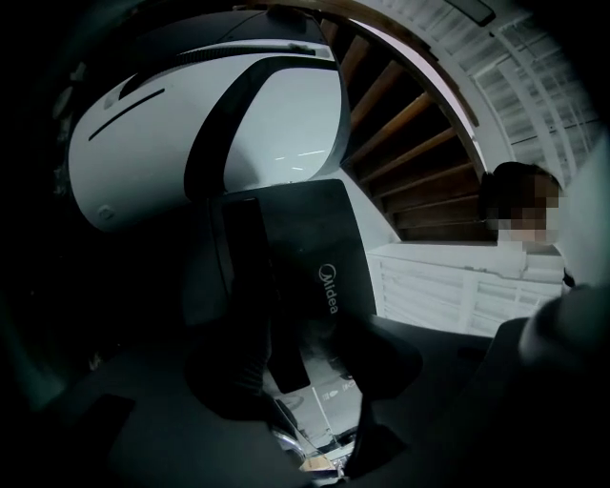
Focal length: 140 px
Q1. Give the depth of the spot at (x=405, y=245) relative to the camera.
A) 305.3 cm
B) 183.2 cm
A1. B

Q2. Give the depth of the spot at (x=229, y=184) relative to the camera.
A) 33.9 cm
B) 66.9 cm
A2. A

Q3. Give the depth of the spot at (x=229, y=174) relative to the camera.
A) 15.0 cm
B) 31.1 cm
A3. B

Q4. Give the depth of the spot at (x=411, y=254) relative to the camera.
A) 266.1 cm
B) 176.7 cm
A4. B

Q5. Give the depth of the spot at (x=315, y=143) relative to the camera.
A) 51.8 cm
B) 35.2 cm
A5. B

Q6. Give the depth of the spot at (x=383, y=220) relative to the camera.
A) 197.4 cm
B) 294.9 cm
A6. A

